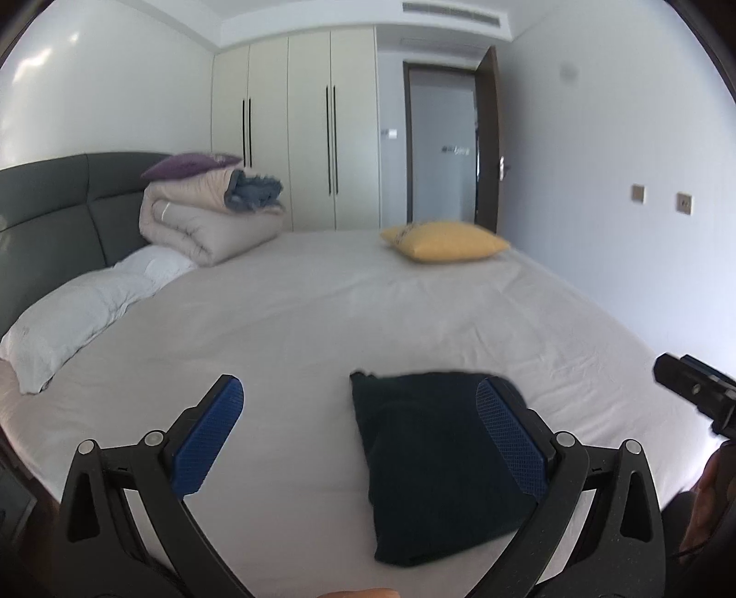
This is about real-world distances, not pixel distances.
measured distance point x=582, y=310 to point x=517, y=126: 92 inches
measured distance point x=276, y=513 to point x=312, y=281: 29 inches
measured distance point x=248, y=72 to point x=417, y=392: 111 inches
range to point x=356, y=514: 10 inches
